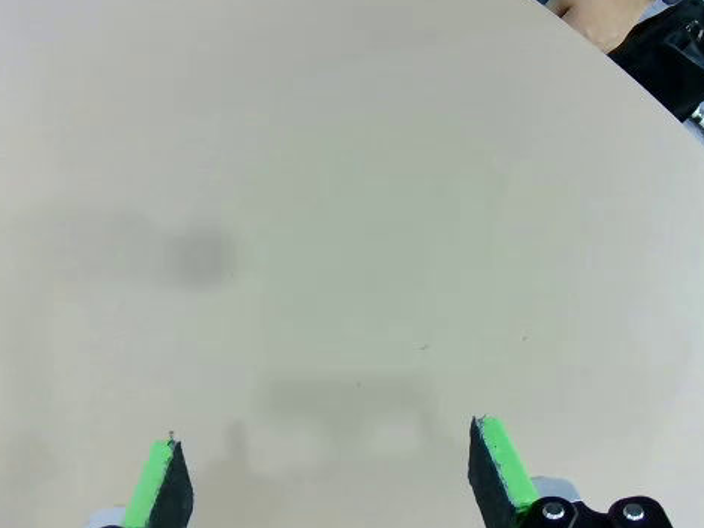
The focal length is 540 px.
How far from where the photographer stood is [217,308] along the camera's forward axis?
25.2 cm

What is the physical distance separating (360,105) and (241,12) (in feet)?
0.29

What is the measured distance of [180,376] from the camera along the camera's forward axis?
0.812 feet

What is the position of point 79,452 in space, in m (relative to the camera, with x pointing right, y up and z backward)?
(-0.137, -0.096, -0.241)

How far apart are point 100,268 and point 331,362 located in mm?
125

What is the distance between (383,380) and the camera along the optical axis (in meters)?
0.25

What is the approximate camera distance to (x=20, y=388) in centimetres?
24.5

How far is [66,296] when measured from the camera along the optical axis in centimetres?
25.3

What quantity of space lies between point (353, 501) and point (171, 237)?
0.507ft

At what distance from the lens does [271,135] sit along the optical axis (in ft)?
0.87

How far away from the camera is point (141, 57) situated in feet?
0.90

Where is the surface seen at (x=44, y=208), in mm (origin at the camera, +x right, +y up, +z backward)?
(-165, 30, -260)

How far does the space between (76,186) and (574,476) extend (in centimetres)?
29.5

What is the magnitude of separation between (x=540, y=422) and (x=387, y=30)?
0.707 ft

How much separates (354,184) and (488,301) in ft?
0.28

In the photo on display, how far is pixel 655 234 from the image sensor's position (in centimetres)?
25.9

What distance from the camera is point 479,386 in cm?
24.7

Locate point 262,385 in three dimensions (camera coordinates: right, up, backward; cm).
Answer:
(-4.1, -5.6, -24.7)
